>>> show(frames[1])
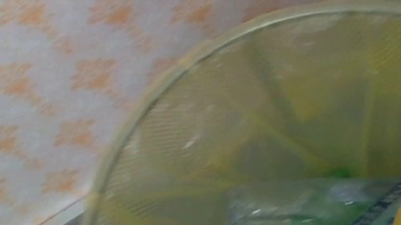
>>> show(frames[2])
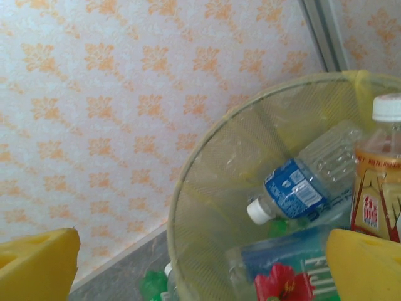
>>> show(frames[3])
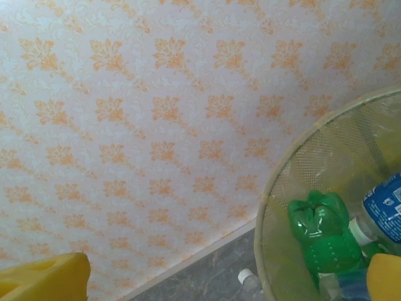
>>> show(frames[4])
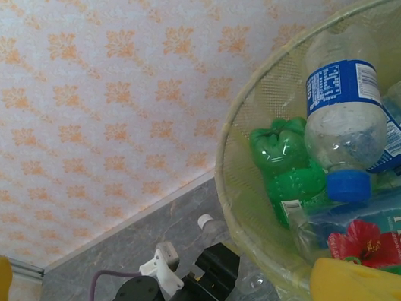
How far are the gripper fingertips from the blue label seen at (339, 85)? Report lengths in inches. 9.1 inches
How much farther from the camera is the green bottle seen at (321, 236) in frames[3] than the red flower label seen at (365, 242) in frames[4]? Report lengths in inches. 1.8 inches
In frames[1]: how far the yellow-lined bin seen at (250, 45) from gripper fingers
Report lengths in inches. 8.7 inches
